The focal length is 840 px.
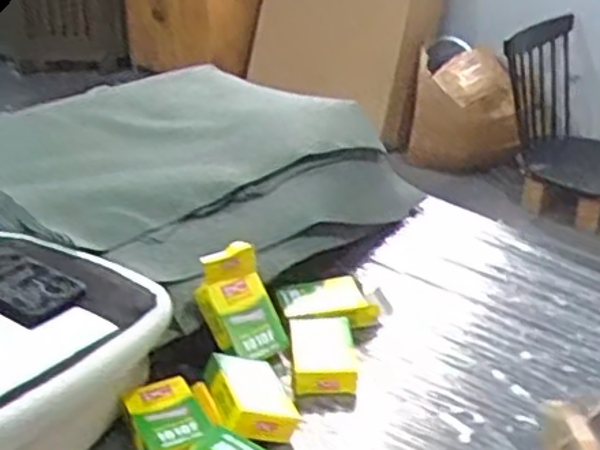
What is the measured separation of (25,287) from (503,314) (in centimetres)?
63.5

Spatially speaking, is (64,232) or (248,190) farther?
(248,190)

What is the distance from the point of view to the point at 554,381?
104.9 cm

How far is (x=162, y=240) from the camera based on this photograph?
1.130 metres

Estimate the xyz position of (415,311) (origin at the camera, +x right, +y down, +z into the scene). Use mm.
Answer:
(158, 119, 1154)

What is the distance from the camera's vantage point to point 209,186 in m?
1.261

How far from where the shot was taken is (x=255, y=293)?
106.7 cm

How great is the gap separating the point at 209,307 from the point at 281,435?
19.5 centimetres

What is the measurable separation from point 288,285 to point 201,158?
29.6cm

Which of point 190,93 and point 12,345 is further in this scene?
point 190,93

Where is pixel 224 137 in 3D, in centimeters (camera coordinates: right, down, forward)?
(-12.7, -14.7, 139.7)

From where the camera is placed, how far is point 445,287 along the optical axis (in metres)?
1.241

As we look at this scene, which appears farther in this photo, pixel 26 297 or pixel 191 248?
pixel 191 248

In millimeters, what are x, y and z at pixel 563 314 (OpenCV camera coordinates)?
(360, 122, 1158)

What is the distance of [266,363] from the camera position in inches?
40.16

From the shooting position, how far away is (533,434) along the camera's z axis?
0.948m

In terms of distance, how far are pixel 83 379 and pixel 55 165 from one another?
0.545 m

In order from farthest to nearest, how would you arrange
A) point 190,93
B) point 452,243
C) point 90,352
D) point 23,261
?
point 190,93, point 452,243, point 23,261, point 90,352

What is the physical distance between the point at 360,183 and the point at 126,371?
0.583 meters

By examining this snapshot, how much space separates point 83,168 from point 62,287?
358mm

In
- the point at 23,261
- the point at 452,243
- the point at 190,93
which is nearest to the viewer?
the point at 23,261

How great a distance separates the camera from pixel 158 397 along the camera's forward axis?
3.098 ft

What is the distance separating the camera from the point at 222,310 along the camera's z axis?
1035 millimetres
